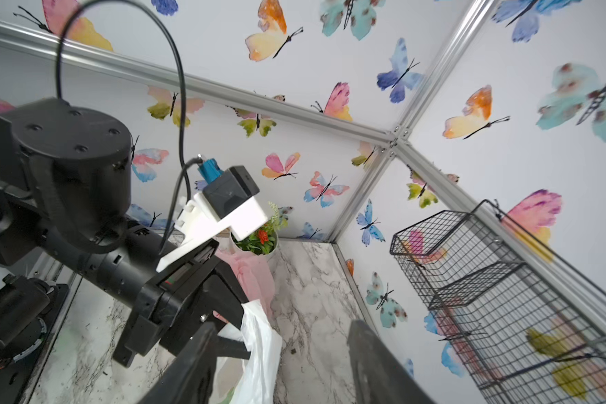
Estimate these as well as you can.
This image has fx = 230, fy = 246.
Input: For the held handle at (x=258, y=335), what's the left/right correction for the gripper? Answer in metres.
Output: That's 0.015 m to the left.
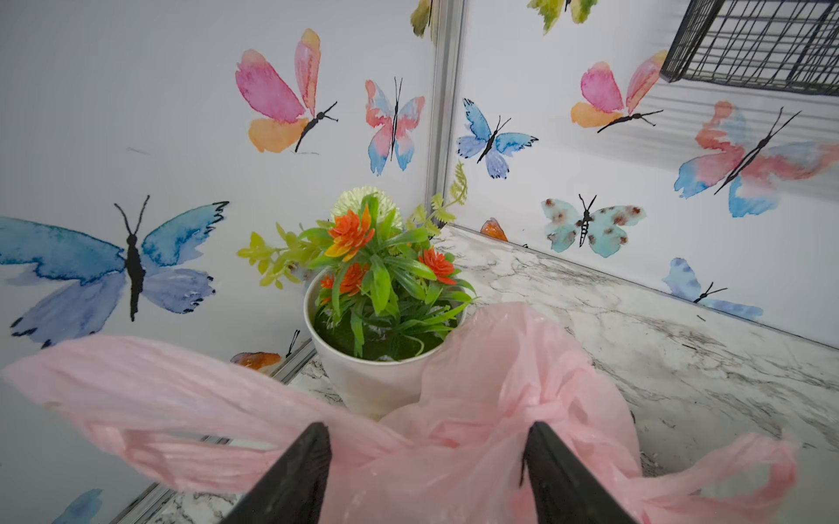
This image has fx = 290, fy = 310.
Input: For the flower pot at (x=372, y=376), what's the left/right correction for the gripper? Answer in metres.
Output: That's 0.033 m to the left.
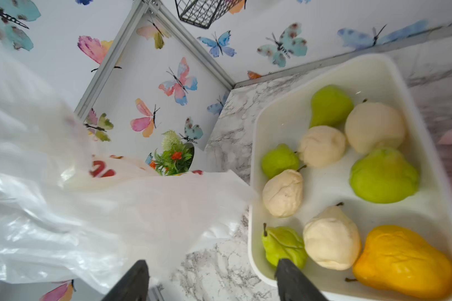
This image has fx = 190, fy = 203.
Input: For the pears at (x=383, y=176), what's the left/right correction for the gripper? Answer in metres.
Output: That's 0.223 m to the right.
